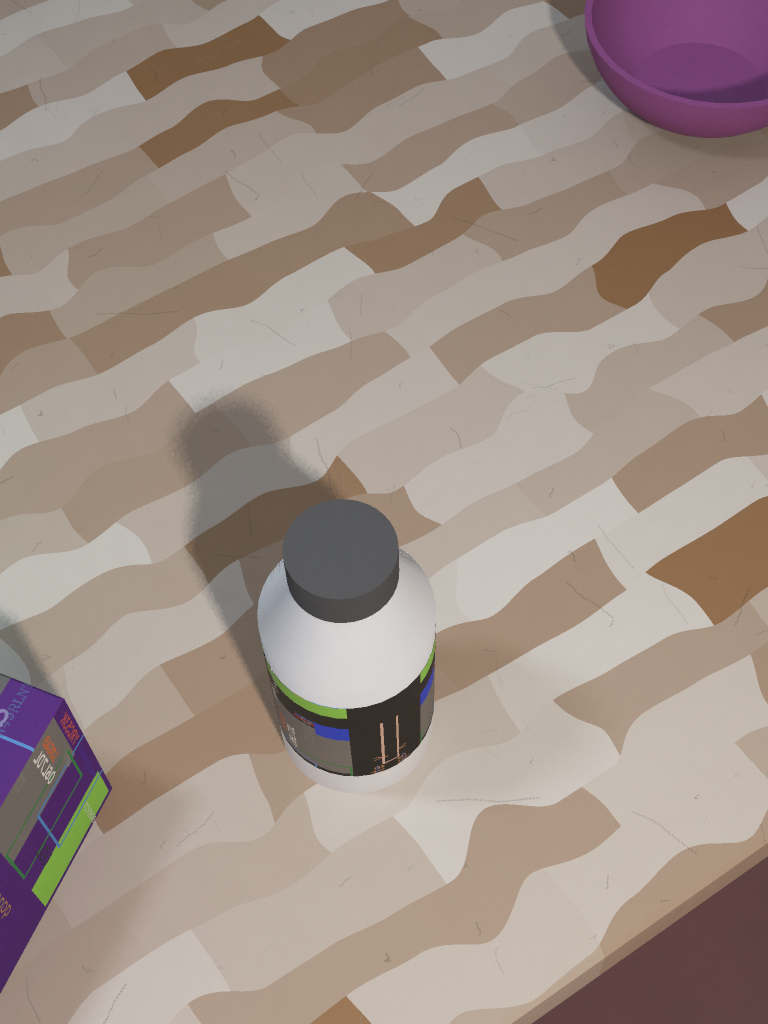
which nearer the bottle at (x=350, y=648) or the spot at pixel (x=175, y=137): bottle at (x=350, y=648)
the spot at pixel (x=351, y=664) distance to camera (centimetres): 36
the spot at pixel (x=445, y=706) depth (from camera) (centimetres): 44
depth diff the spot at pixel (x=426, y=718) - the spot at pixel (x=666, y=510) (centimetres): -7
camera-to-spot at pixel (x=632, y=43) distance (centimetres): 60
